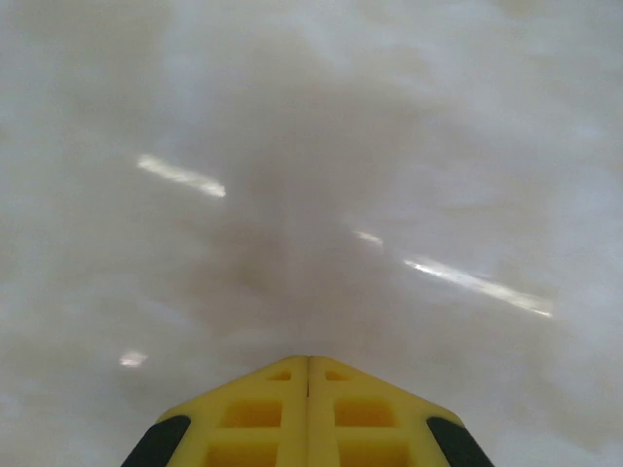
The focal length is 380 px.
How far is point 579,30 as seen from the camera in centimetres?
9.8

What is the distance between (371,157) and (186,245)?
0.052m

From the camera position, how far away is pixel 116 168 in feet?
0.306

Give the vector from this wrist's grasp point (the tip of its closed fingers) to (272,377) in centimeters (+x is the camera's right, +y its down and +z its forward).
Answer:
(-0.8, -0.5, -1.4)

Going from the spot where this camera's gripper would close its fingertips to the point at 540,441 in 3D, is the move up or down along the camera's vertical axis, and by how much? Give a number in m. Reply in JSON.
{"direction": "down", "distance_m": 0.024}

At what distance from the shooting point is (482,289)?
0.103 m

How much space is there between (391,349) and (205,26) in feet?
0.309

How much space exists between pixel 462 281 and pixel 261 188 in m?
0.059

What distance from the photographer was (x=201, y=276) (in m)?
0.097

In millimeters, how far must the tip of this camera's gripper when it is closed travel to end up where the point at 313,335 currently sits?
11

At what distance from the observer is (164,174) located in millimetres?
94

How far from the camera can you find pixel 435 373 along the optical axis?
104 millimetres

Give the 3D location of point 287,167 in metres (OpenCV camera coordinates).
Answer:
(-0.004, -0.017, 0.096)

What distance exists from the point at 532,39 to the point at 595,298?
0.072 meters

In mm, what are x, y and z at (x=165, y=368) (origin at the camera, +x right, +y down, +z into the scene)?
(-36, 34, 99)

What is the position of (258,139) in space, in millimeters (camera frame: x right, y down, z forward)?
(-12, -24, 95)

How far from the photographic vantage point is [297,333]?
0.329 feet

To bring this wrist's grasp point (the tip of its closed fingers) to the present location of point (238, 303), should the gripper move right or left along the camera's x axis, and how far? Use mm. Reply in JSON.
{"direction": "left", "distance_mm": 18}

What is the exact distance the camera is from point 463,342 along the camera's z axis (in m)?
0.104

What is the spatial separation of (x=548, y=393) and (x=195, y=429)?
0.323 feet

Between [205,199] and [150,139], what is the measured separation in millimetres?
20

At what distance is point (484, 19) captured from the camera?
0.096 m
